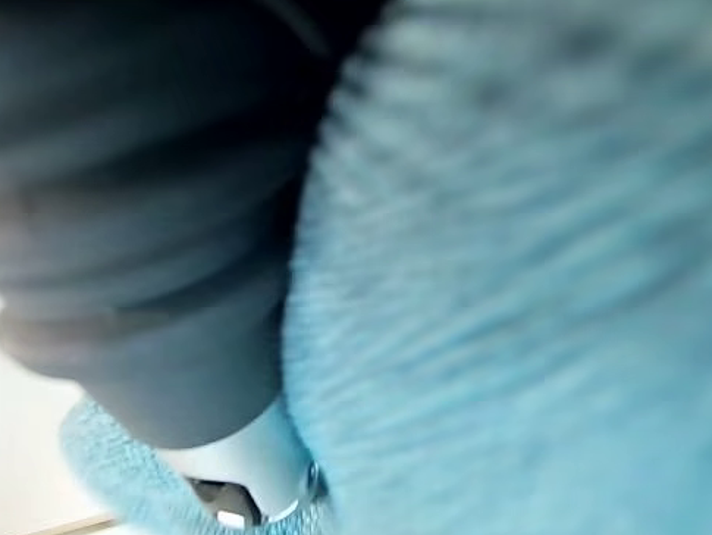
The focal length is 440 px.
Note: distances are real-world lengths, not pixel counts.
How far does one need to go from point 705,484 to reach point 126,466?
0.12 meters

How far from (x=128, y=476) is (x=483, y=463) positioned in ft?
0.34

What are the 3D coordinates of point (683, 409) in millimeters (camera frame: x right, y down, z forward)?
(27, 12, 37)

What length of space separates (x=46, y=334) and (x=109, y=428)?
5.9 centimetres

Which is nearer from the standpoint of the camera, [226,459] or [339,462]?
[339,462]

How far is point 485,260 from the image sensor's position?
1.87 inches

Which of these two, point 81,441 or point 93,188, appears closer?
point 93,188

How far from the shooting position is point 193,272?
58 mm

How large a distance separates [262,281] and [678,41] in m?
0.05

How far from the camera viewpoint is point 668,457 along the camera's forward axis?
36 mm

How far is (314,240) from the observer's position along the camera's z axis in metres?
0.06

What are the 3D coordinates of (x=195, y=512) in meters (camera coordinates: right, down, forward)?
(-0.038, 0.058, 0.100)

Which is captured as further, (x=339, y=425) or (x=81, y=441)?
(x=81, y=441)

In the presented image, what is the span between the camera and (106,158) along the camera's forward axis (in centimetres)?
4.9

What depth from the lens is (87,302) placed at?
0.06 metres

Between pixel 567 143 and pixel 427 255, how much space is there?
0.02 m

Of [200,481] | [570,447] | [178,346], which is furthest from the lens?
[200,481]

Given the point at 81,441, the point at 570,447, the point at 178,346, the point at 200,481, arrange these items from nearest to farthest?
the point at 570,447 < the point at 178,346 < the point at 200,481 < the point at 81,441

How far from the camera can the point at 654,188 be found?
4.1 cm

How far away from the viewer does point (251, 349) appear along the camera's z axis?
0.07 m

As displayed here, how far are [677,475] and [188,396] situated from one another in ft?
0.22

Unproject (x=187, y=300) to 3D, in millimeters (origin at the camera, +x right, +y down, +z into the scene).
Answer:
(-23, 5, 61)

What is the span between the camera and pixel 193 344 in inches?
2.57
